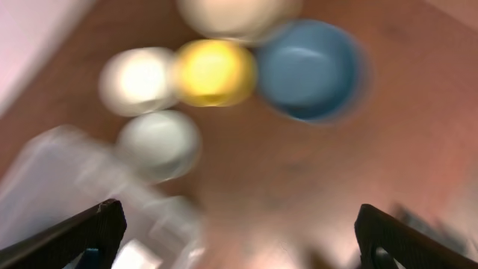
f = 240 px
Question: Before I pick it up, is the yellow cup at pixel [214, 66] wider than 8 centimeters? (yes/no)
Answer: Yes.

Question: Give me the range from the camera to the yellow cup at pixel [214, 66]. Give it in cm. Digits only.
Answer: 45.4

